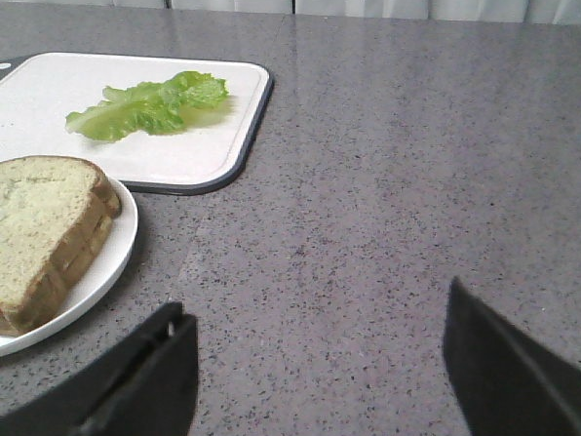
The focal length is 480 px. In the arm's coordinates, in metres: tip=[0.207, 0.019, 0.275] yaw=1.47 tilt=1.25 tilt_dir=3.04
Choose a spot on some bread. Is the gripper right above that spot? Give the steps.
Bread: pixel (59, 202)
Going straight down, the gripper lands: below the picture
Offset right in the picture ~ -0.184 m
Offset up in the picture ~ 0.198 m
Picture right, in the arm's axes = (cos(yaw), sin(yaw)) = (cos(1.47), sin(1.47)) = (0.101, 0.995)
Picture up, in the arm's axes = (-sin(yaw), cos(yaw)) = (-0.995, 0.101)
Move = offset right * picture right + offset up * picture up = -0.184 * (0.101, 0.995) + 0.198 * (-0.995, 0.101) = (-0.216, -0.163) m
Target = tip + move = (0.207, 0.019) + (-0.216, -0.163) = (-0.009, -0.144) m
Distance to move = sqrt((-0.216)**2 + (-0.163)**2) = 0.271 m
Lined up (within 0.02 m)? 0.271 >= 0.02, so no
